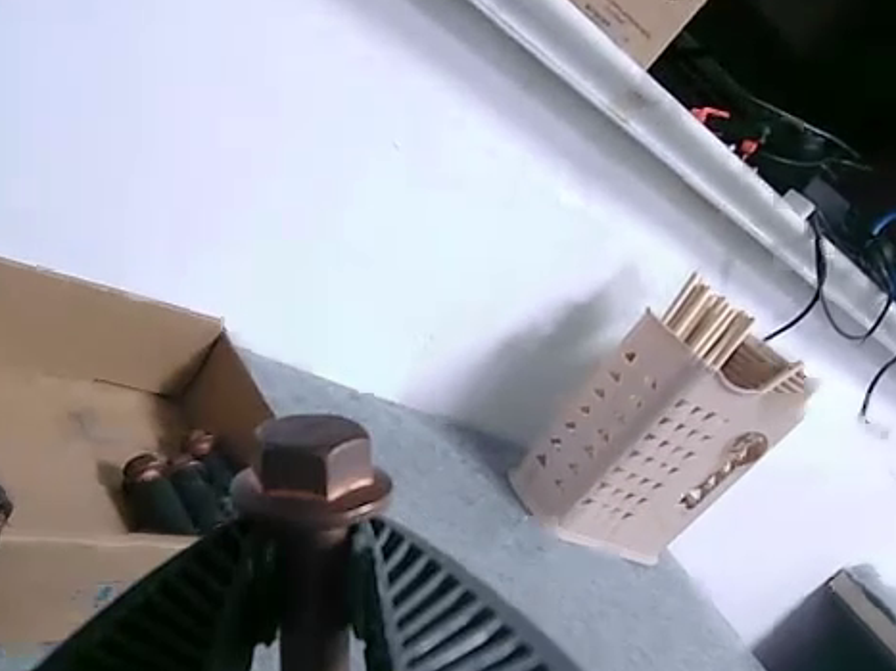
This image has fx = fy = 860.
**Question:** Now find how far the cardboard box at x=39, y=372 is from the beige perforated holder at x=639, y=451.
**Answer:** about 394 mm

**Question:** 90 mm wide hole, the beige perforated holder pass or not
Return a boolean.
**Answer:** false

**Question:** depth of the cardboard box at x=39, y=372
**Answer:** about 395 mm

